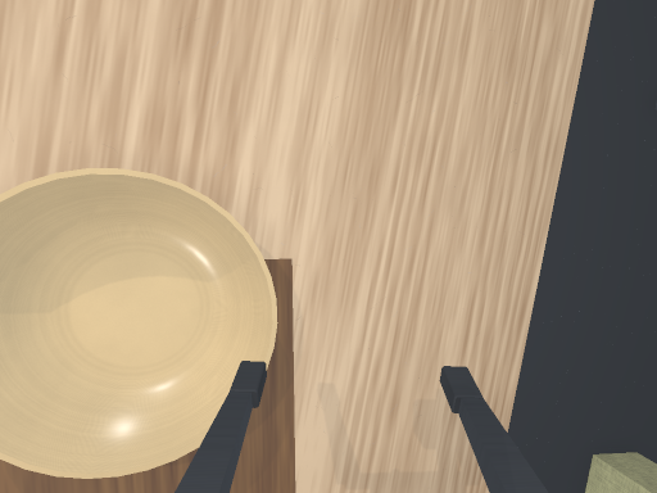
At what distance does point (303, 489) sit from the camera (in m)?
0.261

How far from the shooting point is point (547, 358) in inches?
59.72

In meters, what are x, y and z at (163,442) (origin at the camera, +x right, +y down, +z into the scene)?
(-0.098, 0.116, 0.197)

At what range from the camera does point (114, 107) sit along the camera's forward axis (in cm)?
20.2

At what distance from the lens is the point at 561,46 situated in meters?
0.293

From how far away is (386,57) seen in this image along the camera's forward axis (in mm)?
248

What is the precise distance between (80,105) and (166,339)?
0.151 m

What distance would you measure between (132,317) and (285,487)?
0.567 feet

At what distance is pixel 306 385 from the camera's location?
0.254m

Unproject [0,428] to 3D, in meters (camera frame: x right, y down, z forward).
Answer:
(-0.169, 0.094, 0.172)

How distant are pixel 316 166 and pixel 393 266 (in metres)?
0.099

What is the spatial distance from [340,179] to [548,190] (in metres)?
0.200

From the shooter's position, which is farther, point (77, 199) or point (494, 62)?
point (494, 62)

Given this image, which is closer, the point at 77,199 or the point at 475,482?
the point at 77,199

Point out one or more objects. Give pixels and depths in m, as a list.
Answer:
- bowl [121,320]: 0.210 m

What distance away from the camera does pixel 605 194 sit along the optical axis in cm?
152.6

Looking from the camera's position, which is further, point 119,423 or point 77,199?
point 119,423

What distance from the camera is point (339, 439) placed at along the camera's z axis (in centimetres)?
26.6
